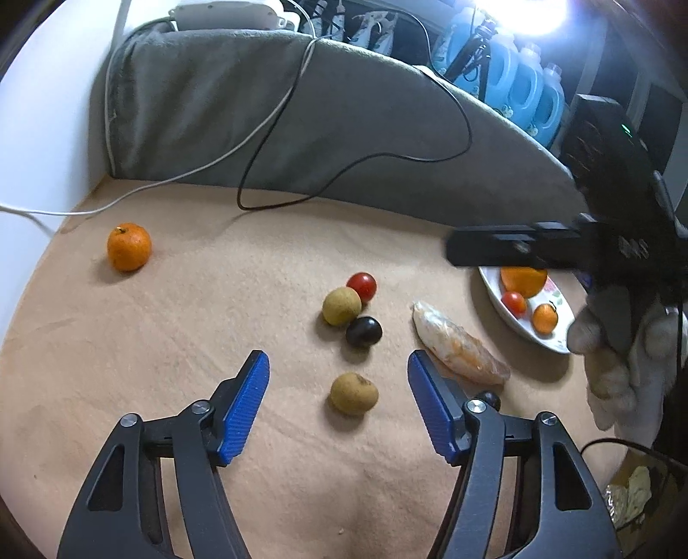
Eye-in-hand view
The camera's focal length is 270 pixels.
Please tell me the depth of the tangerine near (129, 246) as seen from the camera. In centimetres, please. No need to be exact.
15 centimetres

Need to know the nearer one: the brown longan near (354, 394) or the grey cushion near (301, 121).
the brown longan

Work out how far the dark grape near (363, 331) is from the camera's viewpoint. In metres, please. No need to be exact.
0.17 metres

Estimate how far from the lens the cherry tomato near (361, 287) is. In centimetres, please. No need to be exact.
20 centimetres

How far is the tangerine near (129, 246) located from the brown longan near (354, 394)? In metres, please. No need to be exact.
0.19 metres

